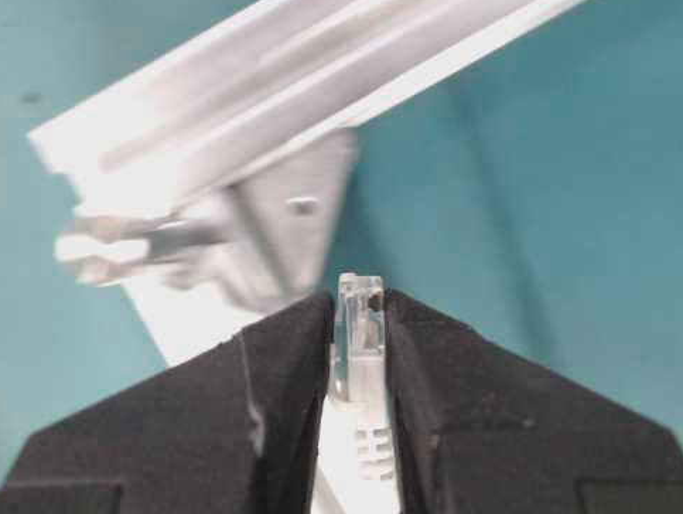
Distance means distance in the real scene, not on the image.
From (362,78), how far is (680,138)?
85 mm

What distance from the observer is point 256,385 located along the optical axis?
9.6cm

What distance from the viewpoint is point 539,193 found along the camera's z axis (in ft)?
0.73

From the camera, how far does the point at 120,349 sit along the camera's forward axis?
0.23 meters

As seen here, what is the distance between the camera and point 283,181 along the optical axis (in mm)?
185

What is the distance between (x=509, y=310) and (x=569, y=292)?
15mm

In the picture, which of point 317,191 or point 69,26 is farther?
point 69,26

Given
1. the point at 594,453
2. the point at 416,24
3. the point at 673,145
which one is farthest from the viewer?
the point at 673,145

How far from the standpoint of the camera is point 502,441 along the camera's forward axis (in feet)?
0.27

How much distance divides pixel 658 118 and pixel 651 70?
11mm

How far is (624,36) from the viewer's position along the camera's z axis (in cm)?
21.4

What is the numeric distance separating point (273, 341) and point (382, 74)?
0.261 ft

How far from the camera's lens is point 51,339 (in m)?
0.24

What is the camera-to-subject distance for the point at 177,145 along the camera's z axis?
0.589 feet

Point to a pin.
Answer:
(365, 347)

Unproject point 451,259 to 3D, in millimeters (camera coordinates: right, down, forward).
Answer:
(27, 1, 227)

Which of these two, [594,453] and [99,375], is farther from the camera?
[99,375]

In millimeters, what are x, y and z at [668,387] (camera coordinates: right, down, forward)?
(81, 32, 226)
